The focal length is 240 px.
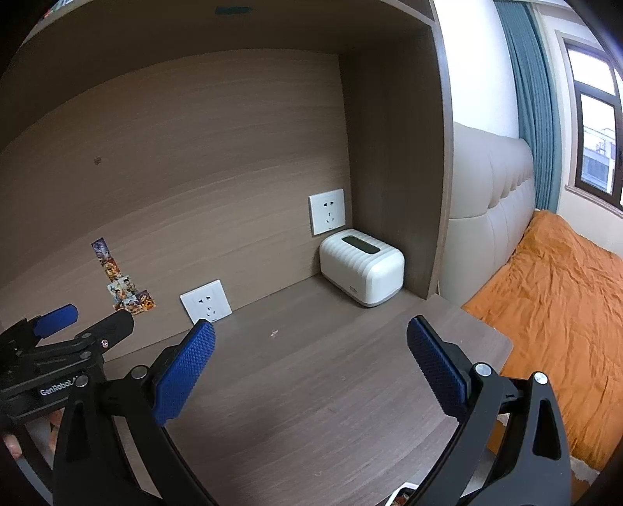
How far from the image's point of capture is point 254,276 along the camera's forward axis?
0.475 metres

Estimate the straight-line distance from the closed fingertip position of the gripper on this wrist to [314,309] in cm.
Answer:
34.2

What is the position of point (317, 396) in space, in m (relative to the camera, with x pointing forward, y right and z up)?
(0.299, 0.009, -0.199)

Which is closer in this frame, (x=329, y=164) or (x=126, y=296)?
(x=126, y=296)

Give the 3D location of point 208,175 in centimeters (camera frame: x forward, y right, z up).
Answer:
(35.1, -16.7, 13.3)

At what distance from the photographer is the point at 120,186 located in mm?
273

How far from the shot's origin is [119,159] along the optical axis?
25.5cm

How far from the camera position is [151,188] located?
305mm

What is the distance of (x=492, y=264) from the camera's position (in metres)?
0.677

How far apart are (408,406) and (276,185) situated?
423 mm

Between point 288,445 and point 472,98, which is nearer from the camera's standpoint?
point 288,445

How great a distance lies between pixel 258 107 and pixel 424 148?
0.284 m

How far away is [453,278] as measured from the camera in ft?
1.967

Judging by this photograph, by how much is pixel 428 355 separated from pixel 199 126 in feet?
1.320

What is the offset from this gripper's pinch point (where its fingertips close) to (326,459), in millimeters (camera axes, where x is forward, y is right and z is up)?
(83, 17, -211)

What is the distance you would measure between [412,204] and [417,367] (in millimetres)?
276

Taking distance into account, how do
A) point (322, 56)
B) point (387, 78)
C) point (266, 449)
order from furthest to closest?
1. point (322, 56)
2. point (387, 78)
3. point (266, 449)

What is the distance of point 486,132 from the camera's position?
25.53 inches

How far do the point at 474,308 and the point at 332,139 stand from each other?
658mm

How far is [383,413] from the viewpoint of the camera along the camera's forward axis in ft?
0.852

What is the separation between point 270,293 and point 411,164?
0.384m

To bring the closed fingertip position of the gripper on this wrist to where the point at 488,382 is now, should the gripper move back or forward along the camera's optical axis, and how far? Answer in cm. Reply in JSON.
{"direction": "back", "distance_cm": 7.3}

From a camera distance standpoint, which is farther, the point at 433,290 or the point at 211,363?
the point at 433,290

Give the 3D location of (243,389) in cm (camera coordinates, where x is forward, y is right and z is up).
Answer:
(31.6, -10.4, -20.4)

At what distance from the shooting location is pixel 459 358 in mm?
73

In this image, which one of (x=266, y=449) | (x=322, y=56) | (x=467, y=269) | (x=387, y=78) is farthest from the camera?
(x=467, y=269)

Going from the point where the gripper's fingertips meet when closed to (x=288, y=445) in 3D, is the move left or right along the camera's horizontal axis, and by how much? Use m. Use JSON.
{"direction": "left", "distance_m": 0.029}
